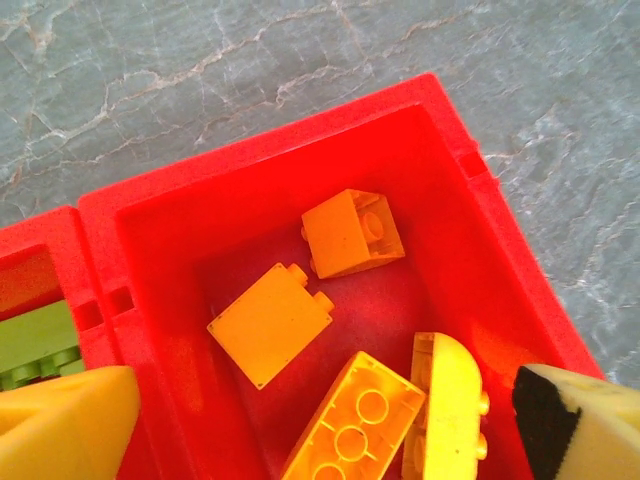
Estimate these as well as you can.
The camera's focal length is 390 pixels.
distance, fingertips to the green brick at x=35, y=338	0.12 m
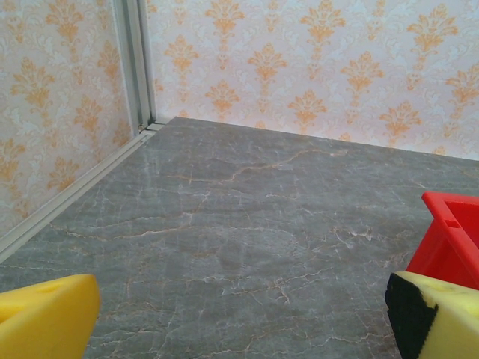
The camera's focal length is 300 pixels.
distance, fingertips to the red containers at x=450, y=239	0.15 m
